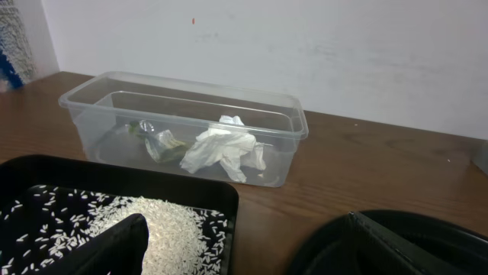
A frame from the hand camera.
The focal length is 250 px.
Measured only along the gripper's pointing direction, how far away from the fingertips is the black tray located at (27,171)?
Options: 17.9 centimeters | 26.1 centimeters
17.9 centimeters
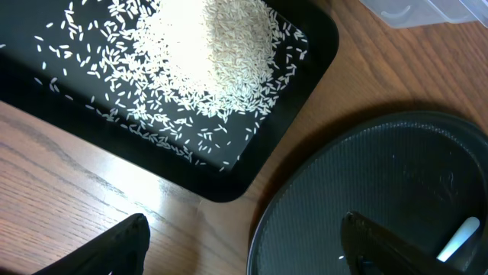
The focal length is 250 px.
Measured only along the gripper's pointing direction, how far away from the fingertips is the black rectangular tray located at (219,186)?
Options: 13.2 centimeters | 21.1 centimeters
13.2 centimeters
